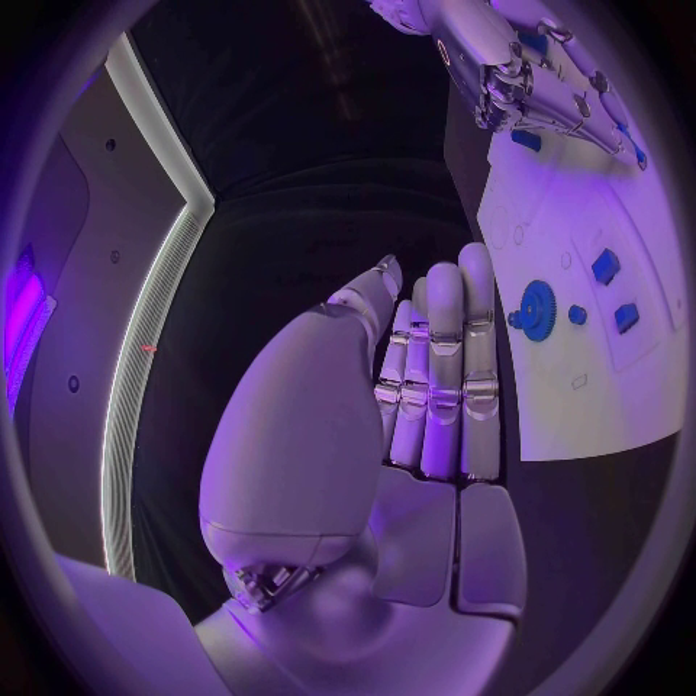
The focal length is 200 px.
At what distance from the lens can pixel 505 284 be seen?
0.26 meters

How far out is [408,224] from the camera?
2.289ft

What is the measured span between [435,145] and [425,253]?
57.2 cm

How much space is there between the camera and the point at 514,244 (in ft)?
0.72

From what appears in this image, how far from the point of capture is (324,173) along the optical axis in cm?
95.1

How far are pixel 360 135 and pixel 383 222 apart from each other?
0.51m

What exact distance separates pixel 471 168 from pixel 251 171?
1.42 meters

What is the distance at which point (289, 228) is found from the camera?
0.86m

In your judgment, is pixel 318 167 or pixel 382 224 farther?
pixel 318 167

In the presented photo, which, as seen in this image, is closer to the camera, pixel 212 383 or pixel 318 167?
pixel 212 383

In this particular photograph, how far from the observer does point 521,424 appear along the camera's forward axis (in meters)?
0.21

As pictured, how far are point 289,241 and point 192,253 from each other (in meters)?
0.83

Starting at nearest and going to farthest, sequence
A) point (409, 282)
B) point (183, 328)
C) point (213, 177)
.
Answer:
point (409, 282) < point (183, 328) < point (213, 177)

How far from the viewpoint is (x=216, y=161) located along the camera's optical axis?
1027 millimetres

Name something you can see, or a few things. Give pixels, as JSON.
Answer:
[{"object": "gear", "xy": [538, 308]}]

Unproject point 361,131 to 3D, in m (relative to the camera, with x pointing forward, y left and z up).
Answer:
(0.790, -0.056, 0.907)

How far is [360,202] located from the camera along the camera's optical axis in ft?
2.62

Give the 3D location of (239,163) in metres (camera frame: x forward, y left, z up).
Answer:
(1.037, 0.793, 1.060)
